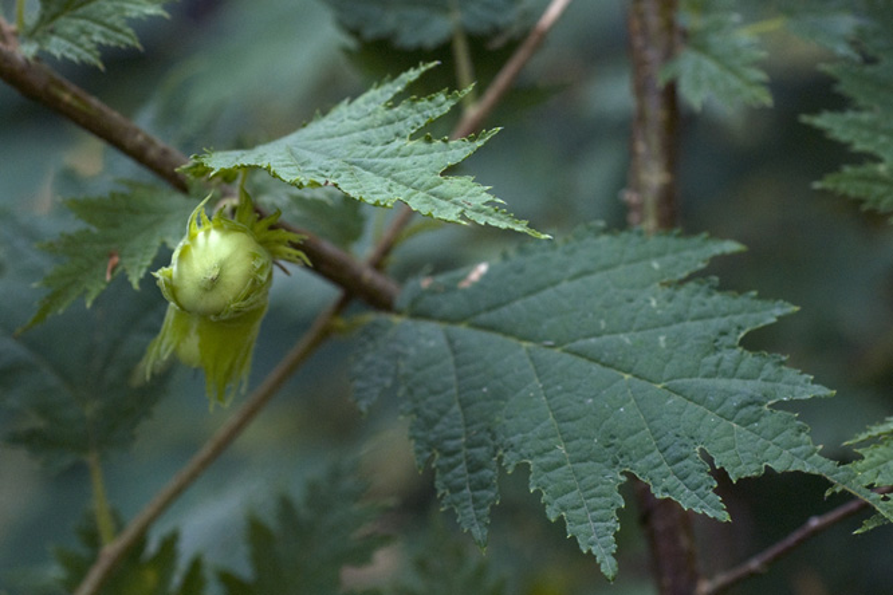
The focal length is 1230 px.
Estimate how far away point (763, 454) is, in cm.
18.7
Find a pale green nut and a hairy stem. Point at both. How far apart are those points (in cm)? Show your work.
Pale green nut: at (217, 295), depth ≈ 18.2 cm
Hairy stem: at (101, 500), depth ≈ 25.2 cm
Difference across the image ≈ 5.6 cm
Depth difference = 25.2 - 18.2 = 7.0 cm
Total distance = √(difference across the image² + depth difference²) = √(5.6² + 7.0²) = 9.0 cm
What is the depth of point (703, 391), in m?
0.197
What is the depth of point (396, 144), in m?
0.180
